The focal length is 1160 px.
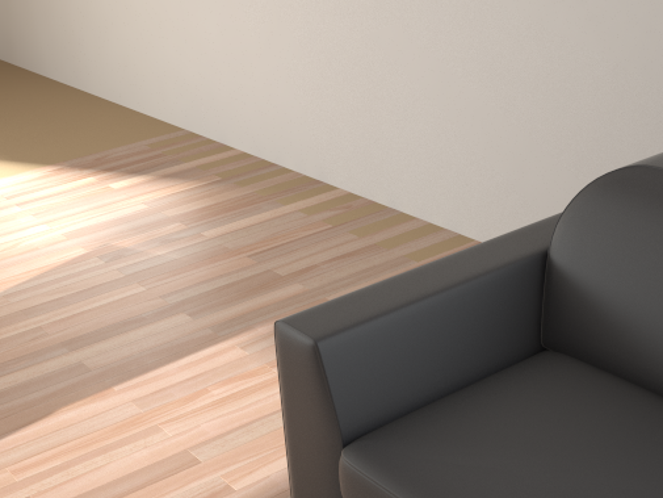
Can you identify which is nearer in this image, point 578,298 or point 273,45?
point 578,298

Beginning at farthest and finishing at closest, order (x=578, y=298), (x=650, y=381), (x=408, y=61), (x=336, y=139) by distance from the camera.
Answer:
(x=336, y=139)
(x=408, y=61)
(x=578, y=298)
(x=650, y=381)

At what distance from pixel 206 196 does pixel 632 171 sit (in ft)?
9.25

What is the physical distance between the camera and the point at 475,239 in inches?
171

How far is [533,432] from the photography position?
2.20 meters

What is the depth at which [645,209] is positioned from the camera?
2383 millimetres

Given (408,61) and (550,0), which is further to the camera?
(408,61)

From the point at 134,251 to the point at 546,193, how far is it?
5.27ft

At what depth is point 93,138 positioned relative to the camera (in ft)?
19.7

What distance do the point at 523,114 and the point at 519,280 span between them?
5.01ft

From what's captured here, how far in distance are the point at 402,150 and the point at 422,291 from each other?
218 cm

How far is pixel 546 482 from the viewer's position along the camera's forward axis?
2055 mm

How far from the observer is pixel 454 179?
4331 millimetres

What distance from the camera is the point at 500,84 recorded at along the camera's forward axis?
3.98 meters

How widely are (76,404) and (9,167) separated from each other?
2533 mm

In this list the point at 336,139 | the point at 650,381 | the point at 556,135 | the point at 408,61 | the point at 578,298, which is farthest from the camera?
the point at 336,139

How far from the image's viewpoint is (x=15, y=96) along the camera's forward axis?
23.0 ft

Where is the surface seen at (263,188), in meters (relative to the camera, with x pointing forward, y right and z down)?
(5.06, -0.30, -0.27)

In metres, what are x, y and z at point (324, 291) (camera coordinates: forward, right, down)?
(4.02, -0.02, 0.14)

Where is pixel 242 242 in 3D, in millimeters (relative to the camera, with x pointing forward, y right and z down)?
(4490, -348, -28)

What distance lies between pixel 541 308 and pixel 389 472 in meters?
0.61

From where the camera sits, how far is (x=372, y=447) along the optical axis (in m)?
2.21

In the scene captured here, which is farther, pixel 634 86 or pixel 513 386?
pixel 634 86
